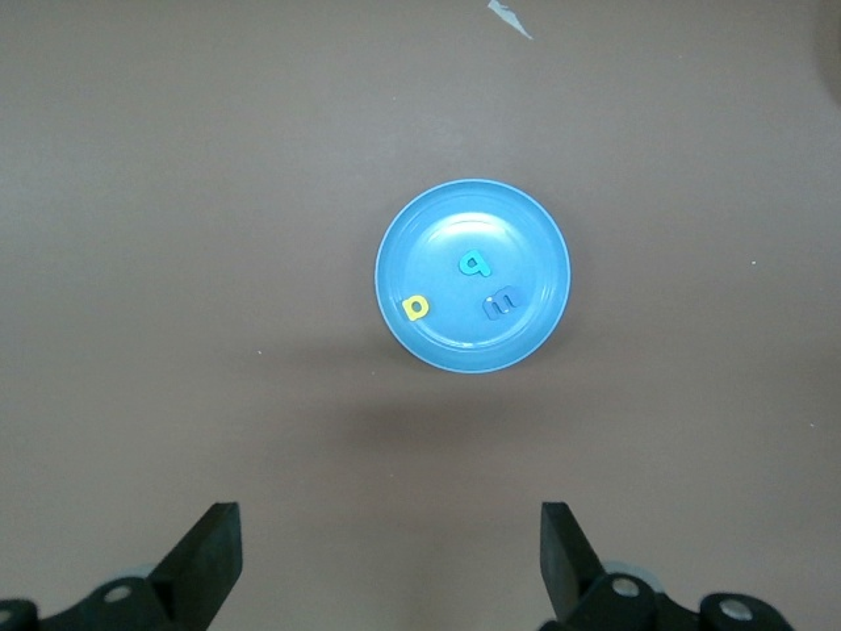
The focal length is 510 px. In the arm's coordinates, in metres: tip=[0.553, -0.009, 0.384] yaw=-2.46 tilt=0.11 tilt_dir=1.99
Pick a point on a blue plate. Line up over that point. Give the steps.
Blue plate: at (471, 275)
Where the gripper would land: (425, 310)
Gap right in the image ~ 0.049 m
Gap up in the image ~ 0.036 m
Image right, in the arm's axes = (cos(yaw), sin(yaw)) = (cos(-2.46), sin(-2.46)) = (-0.777, -0.630)
Image up, in the arm's axes = (-sin(yaw), cos(yaw)) = (0.630, -0.777)
Move = gap right * image right + gap up * image up = 0.049 * (-0.777, -0.630) + 0.036 * (0.630, -0.777) = (-0.015, -0.059) m
Goal = tip + move = (0.553, -0.009) + (-0.015, -0.059) = (0.538, -0.068) m
Distance to move = sqrt((-0.015)**2 + (-0.059)**2) = 0.061 m
Already lined up (within 0.02 m)? 0.061 >= 0.02, so no
